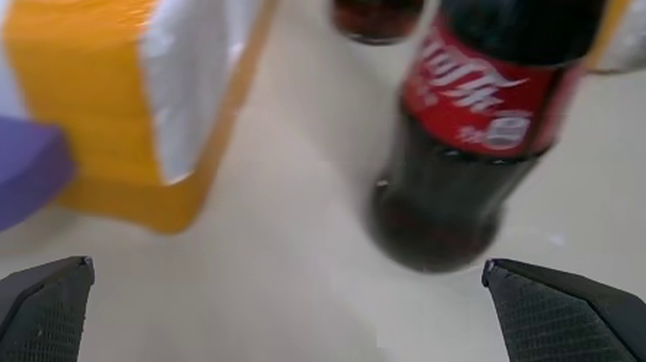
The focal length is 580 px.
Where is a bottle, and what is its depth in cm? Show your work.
Location: (496, 70)
Endpoints: (427, 36), (573, 94)
Apparent size = sqrt((573 - 427)^2 + (94 - 36)^2) = 157 px
Physical size ≈ 4.7 cm
Distance from the camera = focal length * physical size / apparent size = 580 * 4.7 / 157 = 17.4 cm
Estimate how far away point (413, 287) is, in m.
0.247
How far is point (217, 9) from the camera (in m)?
0.230
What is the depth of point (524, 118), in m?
0.176
